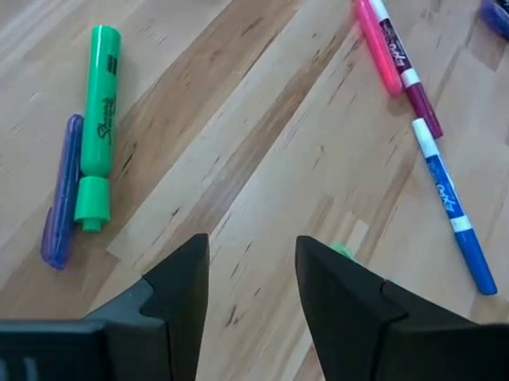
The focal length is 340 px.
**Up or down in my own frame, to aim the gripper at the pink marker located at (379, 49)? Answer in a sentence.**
To aim directly at the pink marker located at (379, 49), the end effector must shift, in its own frame, up.

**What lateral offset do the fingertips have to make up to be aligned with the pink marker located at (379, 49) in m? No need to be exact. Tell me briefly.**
Looks like 0.11 m right.

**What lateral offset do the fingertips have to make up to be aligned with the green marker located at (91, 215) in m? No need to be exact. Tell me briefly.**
Looks like 0.08 m left.

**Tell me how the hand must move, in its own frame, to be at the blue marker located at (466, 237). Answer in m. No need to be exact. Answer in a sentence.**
It's 0.16 m right, 0.06 m down and 0.12 m forward.

